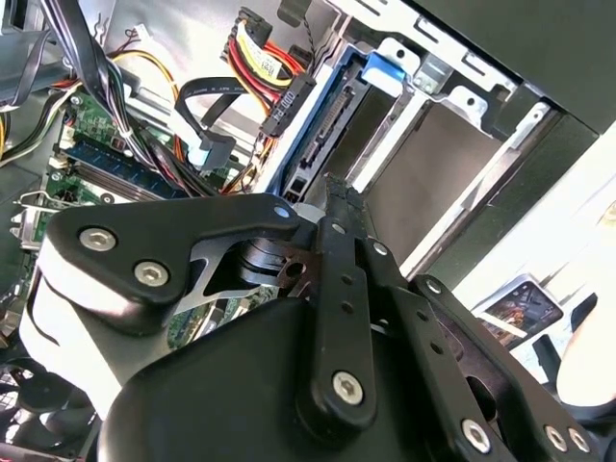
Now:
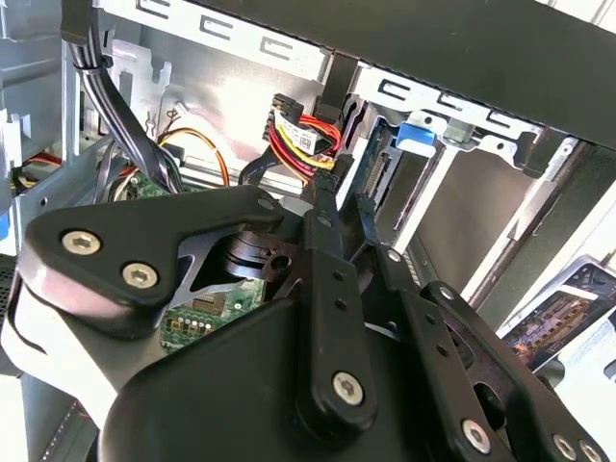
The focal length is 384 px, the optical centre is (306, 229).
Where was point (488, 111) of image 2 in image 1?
[465, 50]
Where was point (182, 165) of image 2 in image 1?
[134, 95]
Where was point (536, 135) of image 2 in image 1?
[509, 92]
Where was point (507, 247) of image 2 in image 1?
[459, 217]
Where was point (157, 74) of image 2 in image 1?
out of view
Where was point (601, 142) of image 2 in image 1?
[572, 112]
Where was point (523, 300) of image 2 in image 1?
[466, 284]
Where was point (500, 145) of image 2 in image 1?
[471, 101]
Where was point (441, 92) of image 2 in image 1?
[420, 15]
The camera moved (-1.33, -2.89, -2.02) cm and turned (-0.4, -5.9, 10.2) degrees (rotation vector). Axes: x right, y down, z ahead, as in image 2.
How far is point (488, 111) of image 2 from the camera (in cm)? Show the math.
Same point in image 1: (465, 50)
Lens distortion: small
Without the rotation = (465, 50) rotated by (0.4, 5.9, -10.2) degrees = (477, 8)
Parallax in y = 8 - 111 = -103 px
Pixels from centre = 8 - 229 = -221 px
Depth = (focal length * move down - pixels from centre * move ahead) / parallax = (384 * (-2.89) - (-221) * (-2.02)) / (-103) = (-1109.76 - 446.42) / (-103) = -1556.18 / (-103) = 15.1 cm
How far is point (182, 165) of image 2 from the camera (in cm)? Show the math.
Same point in image 1: (134, 95)
Lens distortion: small
Without the rotation = (134, 95) rotated by (0.4, 5.9, -10.2) degrees = (159, 126)
Parallax in y = 126 - 165 = -39 px
Pixels from centre = 126 - 229 = -103 px
Depth = (focal length * move down - pixels from centre * move ahead) / parallax = (384 * (-2.89) - (-103) * (-2.02)) / (-39) = (-1109.76 - 208.06) / (-39) = -1317.82 / (-39) = 33.8 cm
